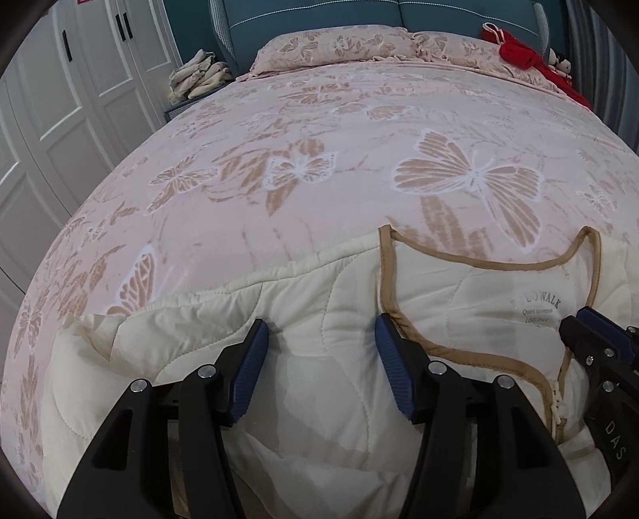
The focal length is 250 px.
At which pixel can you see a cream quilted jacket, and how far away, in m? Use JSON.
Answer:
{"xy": [312, 303], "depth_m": 0.121}

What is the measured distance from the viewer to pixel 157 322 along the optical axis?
0.108 m

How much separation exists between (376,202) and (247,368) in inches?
5.10

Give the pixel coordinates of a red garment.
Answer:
(516, 55)

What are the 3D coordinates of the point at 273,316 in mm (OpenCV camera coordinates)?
(-23, 28, 120)

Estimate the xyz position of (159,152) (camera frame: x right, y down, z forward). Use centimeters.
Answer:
(-29.5, -19.8, 35.4)

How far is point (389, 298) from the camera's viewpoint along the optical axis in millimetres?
116

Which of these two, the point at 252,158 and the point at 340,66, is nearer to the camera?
the point at 252,158

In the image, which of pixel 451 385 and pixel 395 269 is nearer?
pixel 451 385

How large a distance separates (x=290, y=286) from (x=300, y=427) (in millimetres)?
70

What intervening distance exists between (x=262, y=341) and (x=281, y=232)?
7.6 centimetres

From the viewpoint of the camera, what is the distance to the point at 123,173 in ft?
1.130

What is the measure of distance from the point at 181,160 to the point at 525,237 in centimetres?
39.3

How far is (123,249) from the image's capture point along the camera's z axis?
183 millimetres

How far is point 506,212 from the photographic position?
5.38 inches

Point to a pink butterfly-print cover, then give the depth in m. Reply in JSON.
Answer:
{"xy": [319, 159], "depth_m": 0.210}

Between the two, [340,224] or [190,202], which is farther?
[190,202]

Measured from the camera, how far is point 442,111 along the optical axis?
0.868 ft

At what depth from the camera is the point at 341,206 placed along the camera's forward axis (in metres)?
0.164

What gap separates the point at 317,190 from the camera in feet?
0.590
